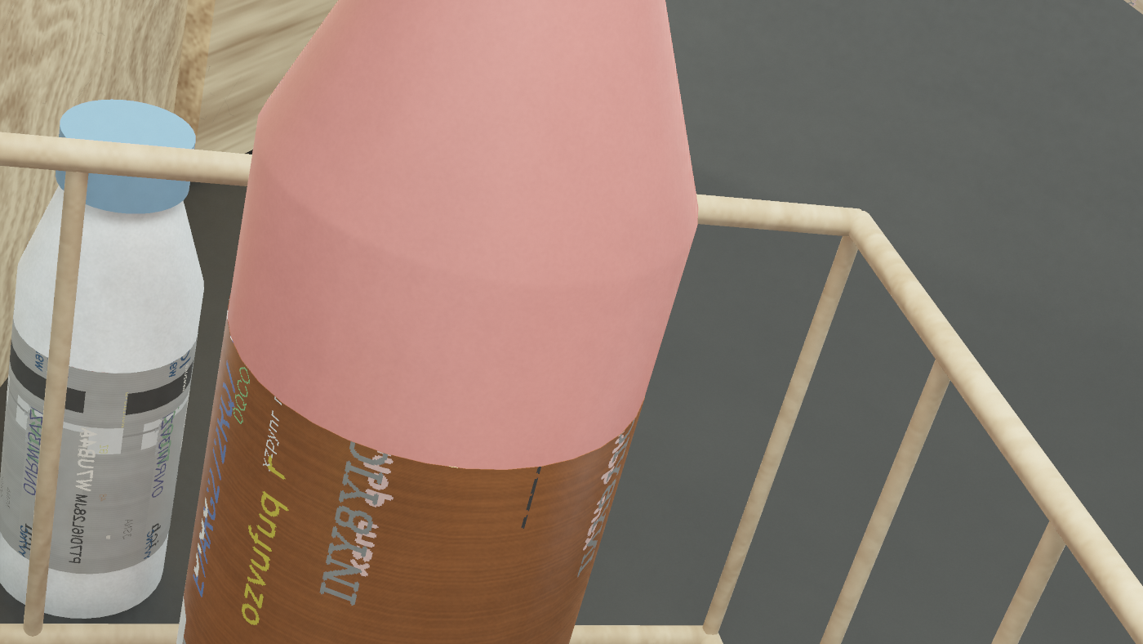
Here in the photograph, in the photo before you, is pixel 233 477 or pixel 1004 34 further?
pixel 1004 34

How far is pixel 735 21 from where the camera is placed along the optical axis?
0.92m

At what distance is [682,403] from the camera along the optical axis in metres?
0.60

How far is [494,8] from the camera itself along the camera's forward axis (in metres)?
0.26

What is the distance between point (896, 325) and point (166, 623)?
0.33 metres

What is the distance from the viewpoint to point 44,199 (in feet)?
1.69

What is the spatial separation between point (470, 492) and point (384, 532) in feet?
0.05

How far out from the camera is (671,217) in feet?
0.94

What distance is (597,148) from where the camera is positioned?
0.884ft

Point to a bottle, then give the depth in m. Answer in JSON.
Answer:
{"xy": [105, 376], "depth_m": 0.410}

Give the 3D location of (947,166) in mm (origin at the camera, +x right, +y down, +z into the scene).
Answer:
(175, -72, 821)

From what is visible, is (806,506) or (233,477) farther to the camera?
(806,506)

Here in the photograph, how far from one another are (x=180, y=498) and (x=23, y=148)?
0.16 metres

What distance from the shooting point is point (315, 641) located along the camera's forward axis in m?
0.31

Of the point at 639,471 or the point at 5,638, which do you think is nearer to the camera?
the point at 5,638

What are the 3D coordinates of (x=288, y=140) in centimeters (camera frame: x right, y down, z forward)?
(-4.5, -2.9, 27.8)

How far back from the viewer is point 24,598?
17.61 inches

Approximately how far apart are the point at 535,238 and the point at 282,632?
0.298ft
